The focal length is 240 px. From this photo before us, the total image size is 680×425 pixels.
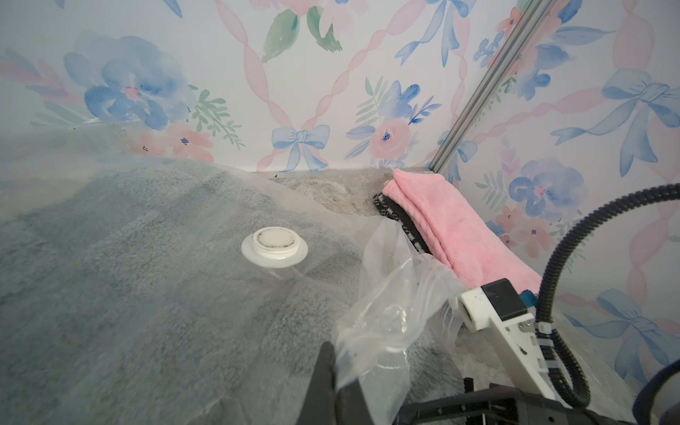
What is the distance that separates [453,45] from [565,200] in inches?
17.08

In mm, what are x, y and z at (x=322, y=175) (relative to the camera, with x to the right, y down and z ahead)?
(-35, -102, 624)

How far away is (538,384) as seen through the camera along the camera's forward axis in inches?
6.75

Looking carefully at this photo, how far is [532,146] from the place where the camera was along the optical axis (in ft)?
1.977

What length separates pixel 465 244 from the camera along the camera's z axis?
1.727 ft

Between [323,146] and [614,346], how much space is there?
76.6cm

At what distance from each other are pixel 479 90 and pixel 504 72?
6.4 centimetres

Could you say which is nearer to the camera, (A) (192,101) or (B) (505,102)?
(A) (192,101)

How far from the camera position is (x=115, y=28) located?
1.072 feet

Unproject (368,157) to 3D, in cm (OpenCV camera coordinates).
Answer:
(9.7, -16.0, 69.2)

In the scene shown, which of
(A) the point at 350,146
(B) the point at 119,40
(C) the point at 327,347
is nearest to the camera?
(C) the point at 327,347

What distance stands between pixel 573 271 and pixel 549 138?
30.1 cm

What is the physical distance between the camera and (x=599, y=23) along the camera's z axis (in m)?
0.483

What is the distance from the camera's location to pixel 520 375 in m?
0.184

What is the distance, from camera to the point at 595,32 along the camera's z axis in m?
0.489

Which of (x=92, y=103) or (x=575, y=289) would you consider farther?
(x=575, y=289)

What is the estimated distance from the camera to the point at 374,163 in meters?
0.717
